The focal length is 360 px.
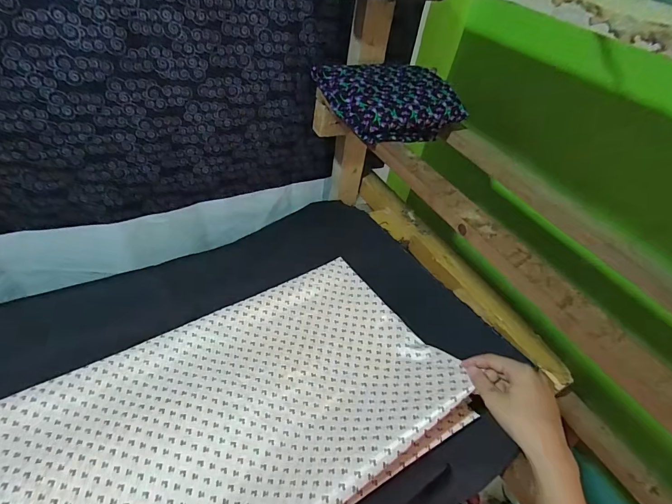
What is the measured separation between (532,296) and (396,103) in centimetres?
33.5

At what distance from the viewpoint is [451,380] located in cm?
44.1

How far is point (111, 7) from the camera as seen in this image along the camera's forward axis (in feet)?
1.581

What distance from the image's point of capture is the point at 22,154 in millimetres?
551

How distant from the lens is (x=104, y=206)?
64.8 cm

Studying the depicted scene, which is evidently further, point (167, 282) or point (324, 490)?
point (167, 282)

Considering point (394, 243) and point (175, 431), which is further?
point (394, 243)

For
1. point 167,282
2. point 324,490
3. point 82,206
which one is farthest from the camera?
point 82,206

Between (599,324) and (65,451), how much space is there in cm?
56.8

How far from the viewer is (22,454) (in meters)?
0.379

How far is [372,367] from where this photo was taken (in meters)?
0.497

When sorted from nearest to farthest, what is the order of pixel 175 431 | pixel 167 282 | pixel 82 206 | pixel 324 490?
pixel 324 490
pixel 175 431
pixel 167 282
pixel 82 206

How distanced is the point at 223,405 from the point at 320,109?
49.6 centimetres

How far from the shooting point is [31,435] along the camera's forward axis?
0.394 metres

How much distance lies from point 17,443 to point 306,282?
0.402m

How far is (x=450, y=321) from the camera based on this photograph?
60.8 centimetres

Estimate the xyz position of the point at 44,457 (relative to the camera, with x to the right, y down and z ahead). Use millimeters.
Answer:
(-314, 222, 377)

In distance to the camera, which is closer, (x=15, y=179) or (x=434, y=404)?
(x=434, y=404)

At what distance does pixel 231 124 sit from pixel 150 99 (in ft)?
0.466

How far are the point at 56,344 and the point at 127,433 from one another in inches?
8.71

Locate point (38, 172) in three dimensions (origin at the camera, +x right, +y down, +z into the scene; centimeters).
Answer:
(-48.3, -12.9, 57.6)

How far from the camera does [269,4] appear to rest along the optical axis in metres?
0.578

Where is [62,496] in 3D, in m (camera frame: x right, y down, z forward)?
(-0.277, 0.248, 0.355)
